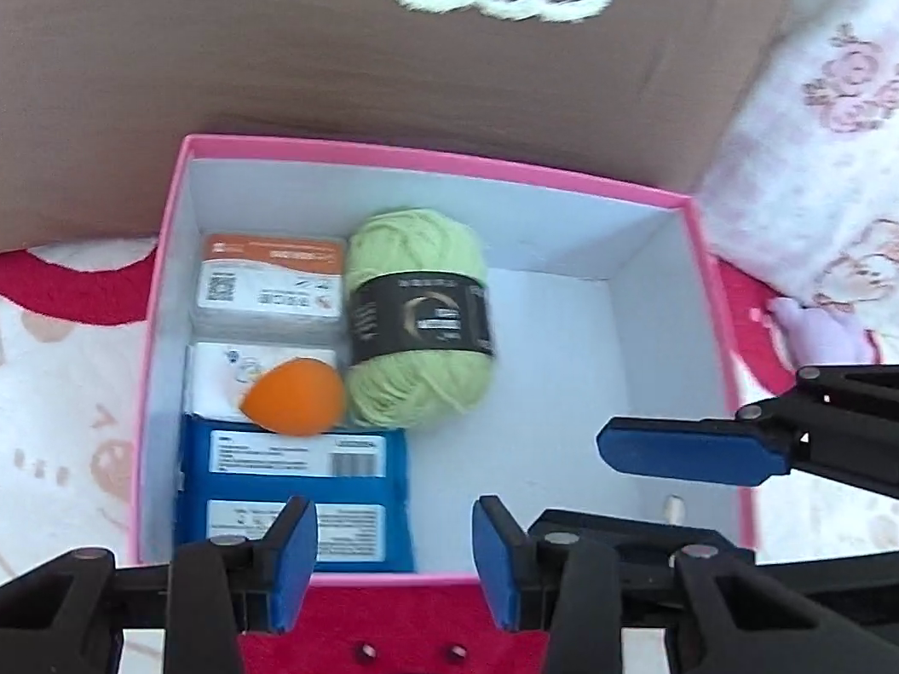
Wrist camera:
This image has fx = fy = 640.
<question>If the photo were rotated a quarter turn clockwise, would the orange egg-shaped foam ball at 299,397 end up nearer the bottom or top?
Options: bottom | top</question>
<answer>top</answer>
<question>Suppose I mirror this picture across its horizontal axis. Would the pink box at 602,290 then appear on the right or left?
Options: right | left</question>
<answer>right</answer>
